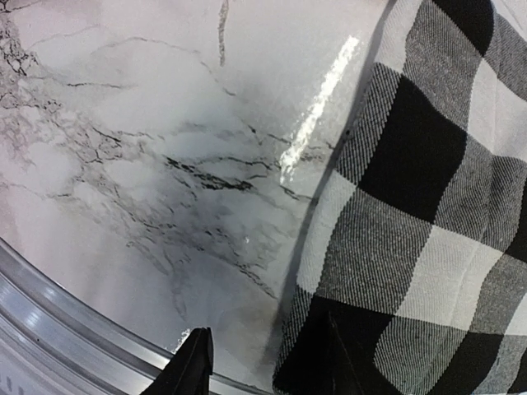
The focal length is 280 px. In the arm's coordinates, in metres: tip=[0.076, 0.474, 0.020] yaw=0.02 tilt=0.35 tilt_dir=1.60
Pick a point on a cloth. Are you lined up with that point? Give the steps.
Cloth: pixel (414, 258)
Where the gripper would land: (259, 328)
Offset right in the image ≈ 0.059 m
Offset up in the image ≈ 0.027 m
Image right, in the arm's axes = (cos(yaw), sin(yaw)) = (cos(0.02), sin(0.02)) = (1.000, 0.020)
Image up, in the arm's axes = (-sin(yaw), cos(yaw)) = (-0.020, 1.000)
Move = offset right × image right + offset up × image up = 0.059 × (1.000, 0.020) + 0.027 × (-0.020, 1.000) = (0.058, 0.028) m
New position = tip + move = (0.076, 0.474) + (0.058, 0.028) = (0.134, 0.502) m
Length of the move = √(0.058² + 0.028²) = 0.064 m
Lined up (within 0.02 m)? 0.064 ≥ 0.02, so no
